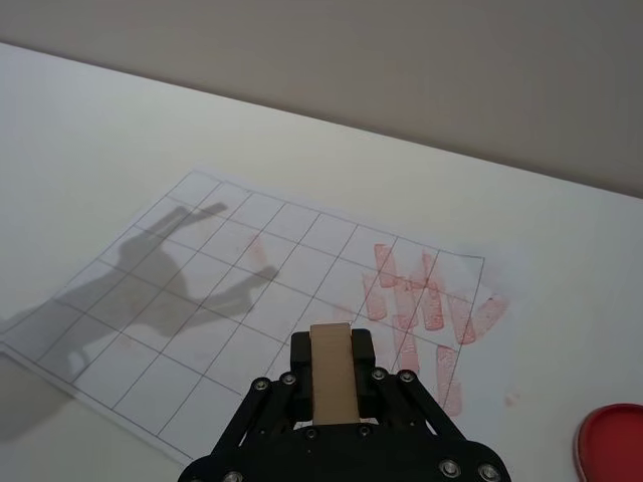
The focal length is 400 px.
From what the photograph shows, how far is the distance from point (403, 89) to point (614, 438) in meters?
0.303

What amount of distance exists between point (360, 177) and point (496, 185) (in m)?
0.115

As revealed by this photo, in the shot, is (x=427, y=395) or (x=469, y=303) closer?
(x=427, y=395)

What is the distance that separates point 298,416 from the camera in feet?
0.467

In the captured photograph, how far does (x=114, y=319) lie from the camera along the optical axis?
0.279 meters

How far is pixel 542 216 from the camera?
0.304m

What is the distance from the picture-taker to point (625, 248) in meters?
0.278

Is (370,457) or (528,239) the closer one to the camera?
(370,457)

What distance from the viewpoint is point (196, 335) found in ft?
0.876

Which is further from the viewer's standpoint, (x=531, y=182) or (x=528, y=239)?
(x=531, y=182)

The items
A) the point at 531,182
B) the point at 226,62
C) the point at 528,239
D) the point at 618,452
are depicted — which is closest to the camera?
the point at 618,452

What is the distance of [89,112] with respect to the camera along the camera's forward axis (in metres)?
0.429

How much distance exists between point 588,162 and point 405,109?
0.162 meters

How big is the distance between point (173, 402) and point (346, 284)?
134 millimetres

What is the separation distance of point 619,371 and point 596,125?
0.186 meters

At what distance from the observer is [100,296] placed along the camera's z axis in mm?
291

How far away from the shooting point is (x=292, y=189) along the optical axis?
0.344 m

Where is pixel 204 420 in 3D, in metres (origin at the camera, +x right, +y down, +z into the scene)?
(-0.070, 0.107, 0.234)

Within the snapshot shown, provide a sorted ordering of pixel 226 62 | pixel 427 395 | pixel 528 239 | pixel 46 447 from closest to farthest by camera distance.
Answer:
pixel 427 395 → pixel 46 447 → pixel 528 239 → pixel 226 62

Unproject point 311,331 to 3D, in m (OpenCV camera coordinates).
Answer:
(-0.004, 0.038, 0.164)

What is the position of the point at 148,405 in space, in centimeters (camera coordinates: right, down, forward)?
(-10.7, 10.1, 24.2)

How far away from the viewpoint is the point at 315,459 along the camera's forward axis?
10.1 cm

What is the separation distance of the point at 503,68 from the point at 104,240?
35.0cm
